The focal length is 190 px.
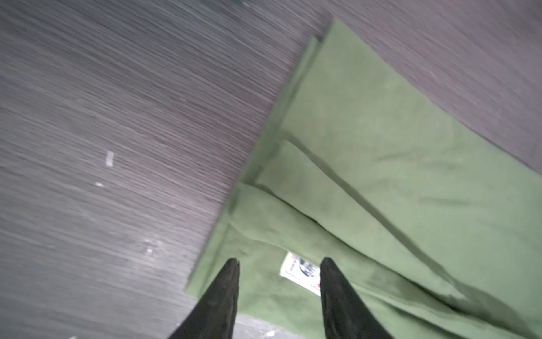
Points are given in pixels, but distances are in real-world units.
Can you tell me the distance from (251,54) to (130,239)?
0.155m

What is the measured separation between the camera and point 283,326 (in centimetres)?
15.6

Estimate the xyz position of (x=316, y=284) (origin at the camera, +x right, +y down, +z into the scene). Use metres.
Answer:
(0.037, 0.093, 0.159)

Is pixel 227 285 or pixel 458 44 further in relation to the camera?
pixel 458 44

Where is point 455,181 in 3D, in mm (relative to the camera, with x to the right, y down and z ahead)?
(175, 15, 182)

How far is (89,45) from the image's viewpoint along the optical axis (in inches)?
4.95

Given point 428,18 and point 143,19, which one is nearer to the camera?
point 143,19

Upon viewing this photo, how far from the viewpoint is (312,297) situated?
15.9cm

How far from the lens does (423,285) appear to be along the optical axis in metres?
0.174

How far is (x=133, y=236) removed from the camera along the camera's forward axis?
0.442ft

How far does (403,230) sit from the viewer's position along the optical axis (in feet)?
0.559

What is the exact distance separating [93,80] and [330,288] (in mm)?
183

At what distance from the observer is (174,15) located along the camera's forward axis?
0.442 ft

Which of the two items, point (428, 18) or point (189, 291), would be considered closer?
point (189, 291)

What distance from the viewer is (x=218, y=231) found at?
145mm

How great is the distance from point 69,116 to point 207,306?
14.8cm

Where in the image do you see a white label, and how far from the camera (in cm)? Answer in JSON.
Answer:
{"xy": [299, 271], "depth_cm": 15.6}

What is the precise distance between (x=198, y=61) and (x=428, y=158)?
0.699 feet
